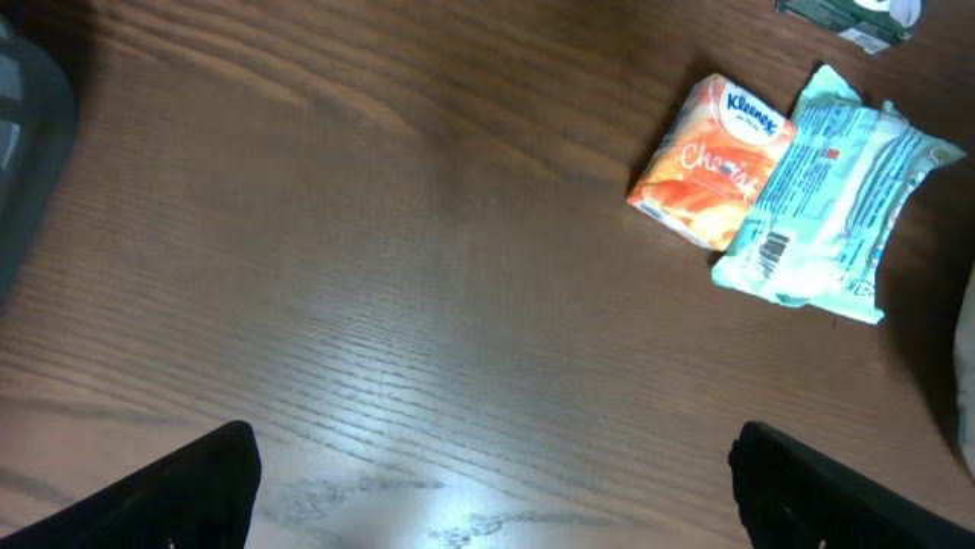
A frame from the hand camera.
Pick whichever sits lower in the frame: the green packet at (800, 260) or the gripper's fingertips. The gripper's fingertips
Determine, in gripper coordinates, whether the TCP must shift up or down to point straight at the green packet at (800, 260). Down
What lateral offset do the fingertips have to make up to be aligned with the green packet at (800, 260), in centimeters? Right: 15.8 cm
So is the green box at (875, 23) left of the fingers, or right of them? Right
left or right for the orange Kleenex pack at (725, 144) Right
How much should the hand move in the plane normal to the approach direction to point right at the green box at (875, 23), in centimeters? Right: 19.6 cm, then up: 7.8 cm
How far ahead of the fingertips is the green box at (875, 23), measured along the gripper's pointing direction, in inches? 8.2 in
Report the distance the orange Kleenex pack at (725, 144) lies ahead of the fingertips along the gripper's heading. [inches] 6.8 in
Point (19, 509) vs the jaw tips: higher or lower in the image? Lower
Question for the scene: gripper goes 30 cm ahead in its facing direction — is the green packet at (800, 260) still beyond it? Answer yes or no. No
